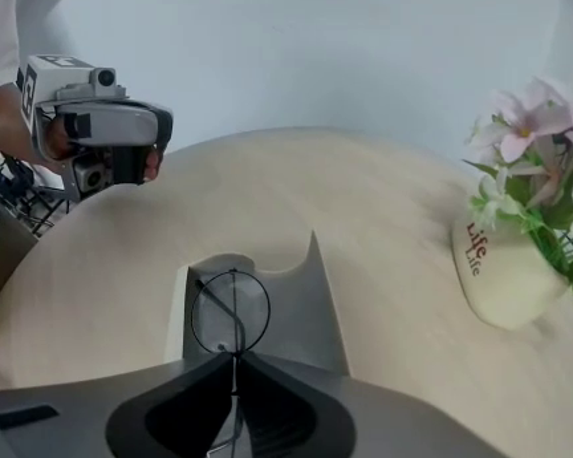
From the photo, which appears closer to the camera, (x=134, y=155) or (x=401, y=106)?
(x=134, y=155)

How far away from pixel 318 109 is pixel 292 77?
127 millimetres

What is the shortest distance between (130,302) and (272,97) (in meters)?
0.674

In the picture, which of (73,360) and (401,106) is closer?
(73,360)

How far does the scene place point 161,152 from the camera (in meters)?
0.178

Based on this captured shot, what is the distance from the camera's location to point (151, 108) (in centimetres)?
12.5

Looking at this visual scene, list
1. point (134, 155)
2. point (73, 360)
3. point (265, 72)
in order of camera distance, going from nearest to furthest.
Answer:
point (73, 360)
point (134, 155)
point (265, 72)

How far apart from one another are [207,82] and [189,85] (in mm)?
60

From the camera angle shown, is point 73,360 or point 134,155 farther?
point 134,155

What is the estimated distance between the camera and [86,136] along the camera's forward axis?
11.0 centimetres

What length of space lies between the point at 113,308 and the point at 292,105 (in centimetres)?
69.7

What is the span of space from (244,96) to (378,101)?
1.331 feet

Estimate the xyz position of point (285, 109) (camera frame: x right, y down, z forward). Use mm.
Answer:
(10, -388, 617)

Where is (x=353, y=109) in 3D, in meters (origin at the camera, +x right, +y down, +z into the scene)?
(0.218, -0.370, 0.591)

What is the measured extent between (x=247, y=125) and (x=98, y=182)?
22.17 inches

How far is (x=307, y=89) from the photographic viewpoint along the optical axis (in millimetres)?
572

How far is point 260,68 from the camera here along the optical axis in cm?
53.5

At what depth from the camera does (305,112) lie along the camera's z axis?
24.49 inches

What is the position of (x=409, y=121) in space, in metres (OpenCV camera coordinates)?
(0.391, -0.336, 0.571)

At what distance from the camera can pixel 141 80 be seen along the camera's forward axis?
467 mm

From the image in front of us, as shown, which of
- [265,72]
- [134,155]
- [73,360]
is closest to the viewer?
[73,360]

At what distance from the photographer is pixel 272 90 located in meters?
0.580

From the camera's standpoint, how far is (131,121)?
11.8 cm
